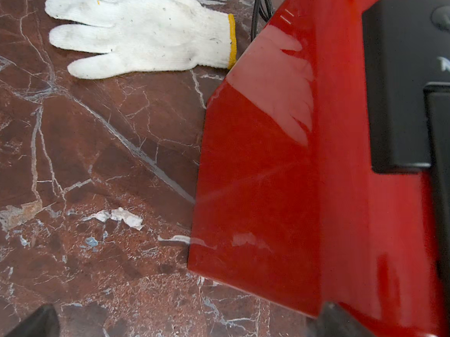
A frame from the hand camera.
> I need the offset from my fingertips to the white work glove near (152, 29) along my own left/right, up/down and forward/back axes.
1.6 inches left, 3.5 inches up, 10.6 inches forward
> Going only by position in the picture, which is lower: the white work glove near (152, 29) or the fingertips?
the fingertips
